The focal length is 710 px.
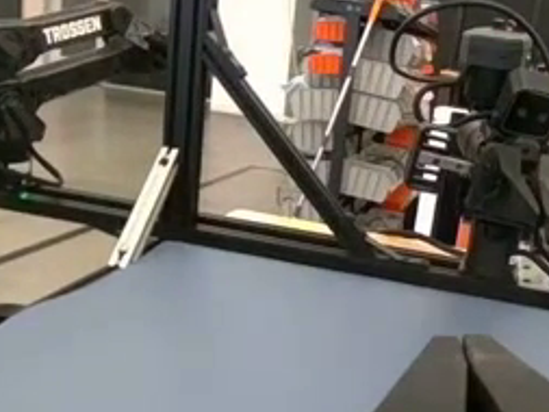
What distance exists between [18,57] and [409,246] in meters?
0.493

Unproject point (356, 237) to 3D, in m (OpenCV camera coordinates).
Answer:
(0.094, 0.035, 0.775)

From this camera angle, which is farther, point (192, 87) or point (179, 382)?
point (192, 87)

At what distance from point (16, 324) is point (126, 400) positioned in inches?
5.98

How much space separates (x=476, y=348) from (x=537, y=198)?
50.4 centimetres

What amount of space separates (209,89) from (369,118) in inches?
67.14

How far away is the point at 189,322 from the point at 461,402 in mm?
562

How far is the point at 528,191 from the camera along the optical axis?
1.842ft

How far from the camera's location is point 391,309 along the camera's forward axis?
0.695 metres

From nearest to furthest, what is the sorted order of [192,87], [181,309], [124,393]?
[124,393], [181,309], [192,87]

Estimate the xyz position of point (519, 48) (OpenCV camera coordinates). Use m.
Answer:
(0.215, -0.138, 0.595)

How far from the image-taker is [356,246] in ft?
2.547

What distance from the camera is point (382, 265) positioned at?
76.4 cm

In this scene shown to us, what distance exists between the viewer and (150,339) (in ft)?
1.928

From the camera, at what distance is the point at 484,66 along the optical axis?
607mm

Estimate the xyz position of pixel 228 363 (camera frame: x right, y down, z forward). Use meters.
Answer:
(-0.033, 0.123, 0.557)

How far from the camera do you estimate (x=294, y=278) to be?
76.1 centimetres

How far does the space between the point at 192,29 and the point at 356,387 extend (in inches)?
17.29

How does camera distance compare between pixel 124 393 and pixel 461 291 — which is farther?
pixel 461 291

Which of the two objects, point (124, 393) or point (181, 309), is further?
point (181, 309)

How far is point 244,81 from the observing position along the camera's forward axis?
792mm

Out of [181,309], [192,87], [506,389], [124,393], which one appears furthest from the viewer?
[192,87]

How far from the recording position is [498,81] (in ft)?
1.986
